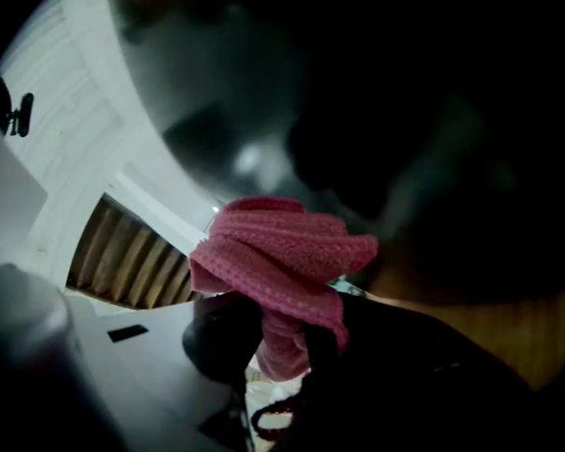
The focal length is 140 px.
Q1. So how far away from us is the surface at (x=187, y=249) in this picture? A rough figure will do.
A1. 89 cm.

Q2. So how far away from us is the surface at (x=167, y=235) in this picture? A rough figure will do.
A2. 88 cm.

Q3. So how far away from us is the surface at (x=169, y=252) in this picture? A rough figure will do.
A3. 182 cm.

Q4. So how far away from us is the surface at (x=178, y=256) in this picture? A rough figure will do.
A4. 185 cm.

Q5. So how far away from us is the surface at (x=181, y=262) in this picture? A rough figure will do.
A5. 201 cm.

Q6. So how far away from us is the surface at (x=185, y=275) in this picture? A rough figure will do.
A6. 206 cm.

